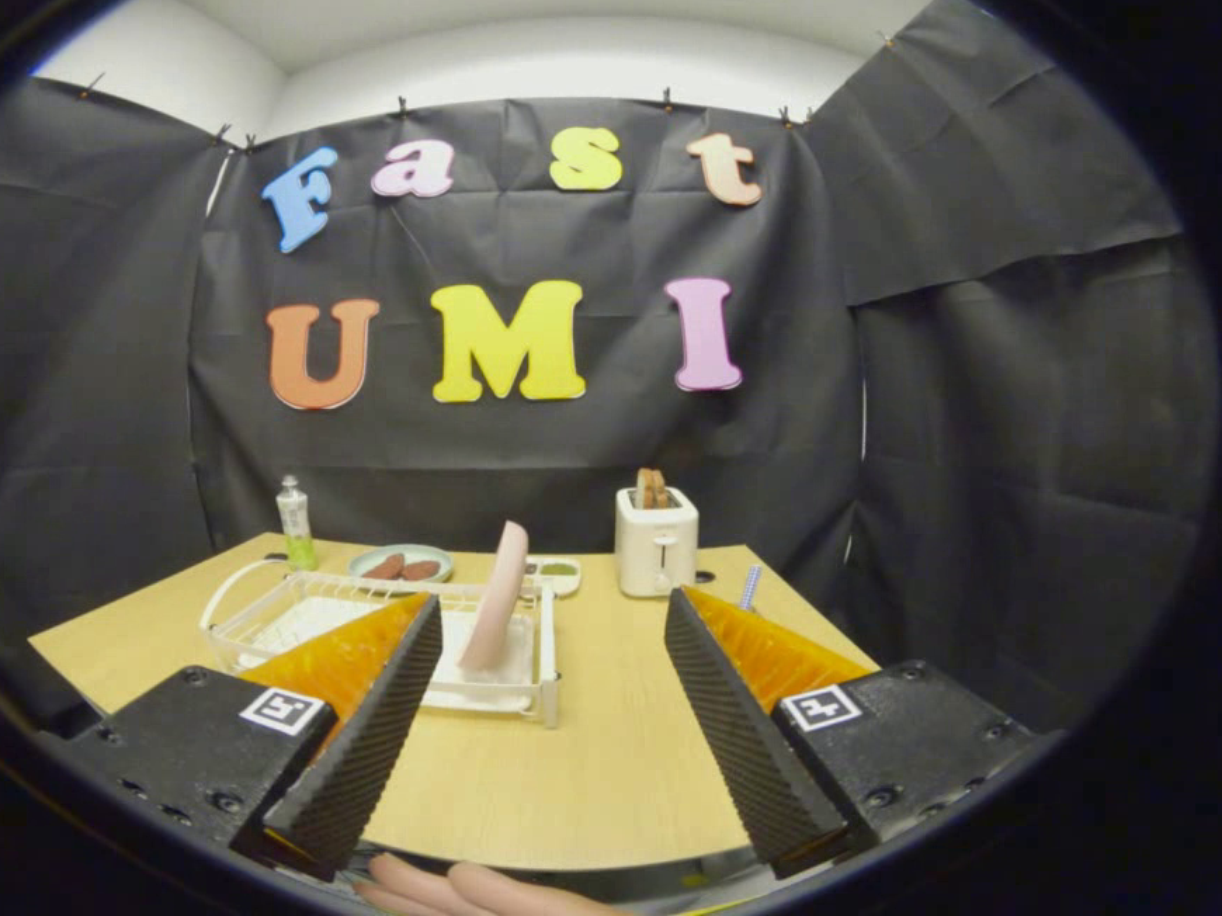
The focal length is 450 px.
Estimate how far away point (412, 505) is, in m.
1.028
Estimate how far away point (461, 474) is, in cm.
102.9
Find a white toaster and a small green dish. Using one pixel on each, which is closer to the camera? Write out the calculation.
White toaster: pixel (658, 542), depth ≈ 67.1 cm
Small green dish: pixel (401, 562), depth ≈ 79.5 cm
Compare the depths: 67.1 < 79.5
Closer to the camera: white toaster
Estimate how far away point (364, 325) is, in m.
1.019
